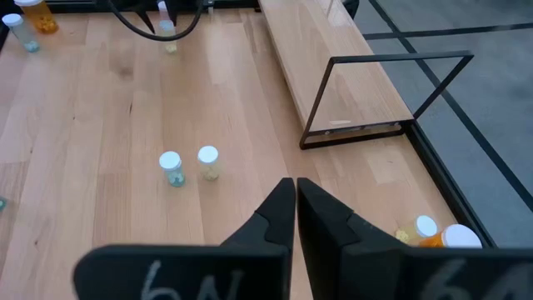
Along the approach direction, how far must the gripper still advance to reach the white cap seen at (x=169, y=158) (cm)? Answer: 22.9
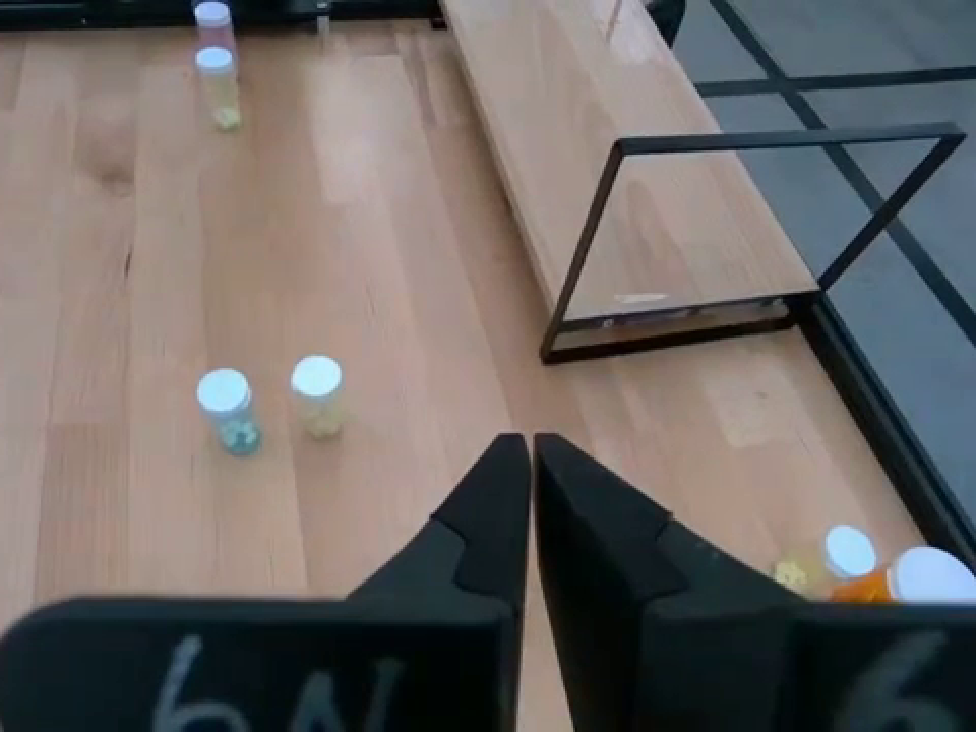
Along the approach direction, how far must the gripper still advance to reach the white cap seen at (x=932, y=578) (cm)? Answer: 18.0
